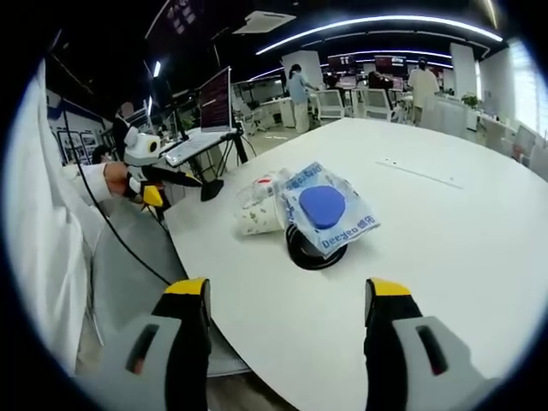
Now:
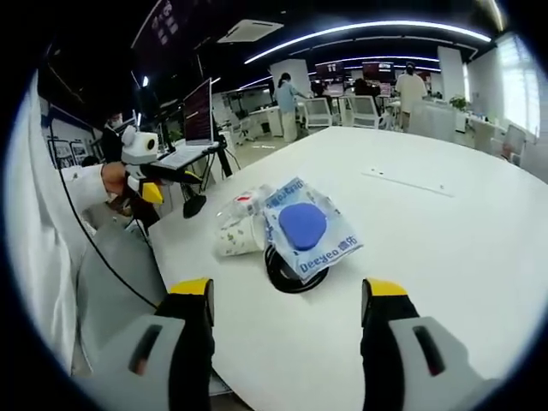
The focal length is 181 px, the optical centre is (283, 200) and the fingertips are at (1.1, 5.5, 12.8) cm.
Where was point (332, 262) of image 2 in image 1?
[352, 239]
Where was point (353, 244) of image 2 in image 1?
[371, 223]
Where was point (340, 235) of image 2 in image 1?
[359, 214]
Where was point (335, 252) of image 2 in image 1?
[354, 229]
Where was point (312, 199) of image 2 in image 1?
[331, 182]
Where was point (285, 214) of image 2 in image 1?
[305, 196]
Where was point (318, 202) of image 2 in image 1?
[336, 185]
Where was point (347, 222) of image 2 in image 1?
[365, 203]
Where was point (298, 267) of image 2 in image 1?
[320, 243]
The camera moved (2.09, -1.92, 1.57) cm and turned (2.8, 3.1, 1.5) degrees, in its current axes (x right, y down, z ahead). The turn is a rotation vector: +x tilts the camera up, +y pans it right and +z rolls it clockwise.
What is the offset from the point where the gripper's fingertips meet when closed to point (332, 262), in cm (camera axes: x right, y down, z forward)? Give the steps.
Match in image 1: (352, 239)
Lens distortion: too large to triangulate
Depth by eye ≈ 22.7 cm
Right of the camera ≈ 6.7 cm
Down from the camera ≈ 8.4 cm
From the fingertips = (right, down, depth) − fingertips = (6.7, 8.4, 22.7) − (1.1, 5.5, 12.8) = (5.6, 2.9, 9.9) cm
Between the fingers? no
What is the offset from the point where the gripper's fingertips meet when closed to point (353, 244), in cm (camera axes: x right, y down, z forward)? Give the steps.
Match in image 1: (371, 223)
Lens distortion: too large to triangulate
Depth by eye ≈ 23.6 cm
Right of the camera ≈ 9.9 cm
Down from the camera ≈ 6.3 cm
From the fingertips = (right, down, depth) − fingertips = (9.9, 6.3, 23.6) − (1.1, 5.5, 12.8) = (8.8, 0.8, 10.8) cm
Between the fingers? no
